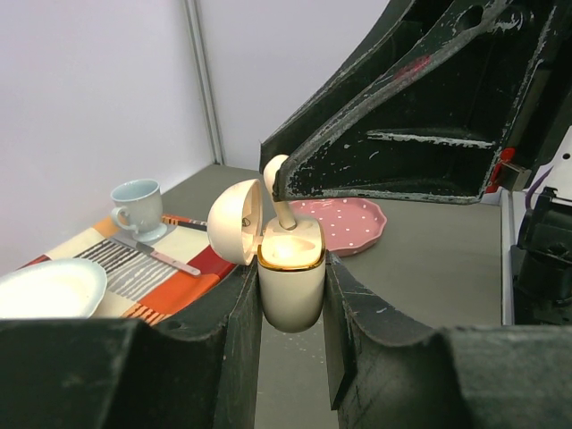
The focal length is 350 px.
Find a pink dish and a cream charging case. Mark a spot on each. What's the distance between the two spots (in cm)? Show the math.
Pink dish: pixel (352, 222), depth ≈ 64.5 cm
Cream charging case: pixel (290, 255), depth ≈ 11.3 cm
Gap in the image plane ≈ 11.4 cm
Depth gap = 64.5 - 11.3 = 53.2 cm
Distance = √(gap in the image plane² + depth gap²) = √(11.4² + 53.2²) = 54.4 cm
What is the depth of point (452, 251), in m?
0.566
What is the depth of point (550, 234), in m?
0.391
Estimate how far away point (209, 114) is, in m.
0.950
